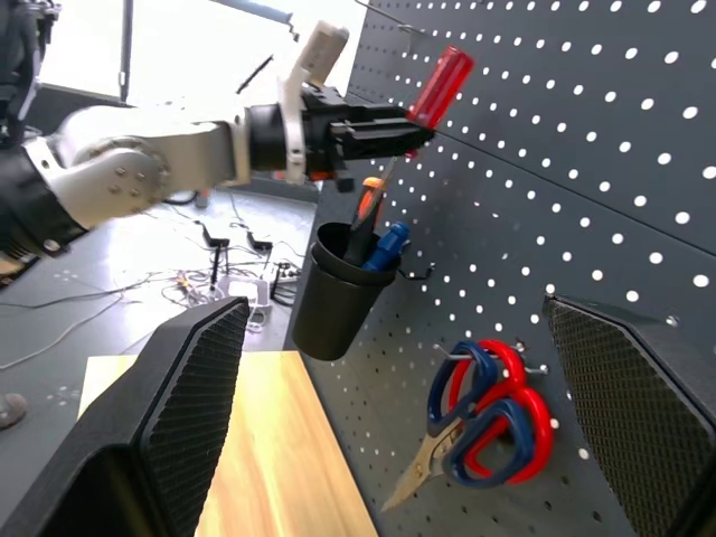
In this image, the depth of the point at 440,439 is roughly 316 mm.
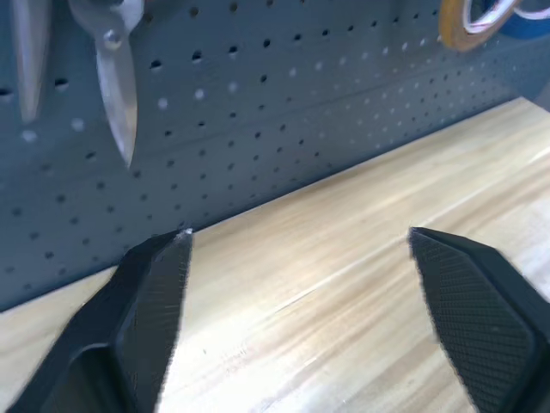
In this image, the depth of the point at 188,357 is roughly 242 mm.
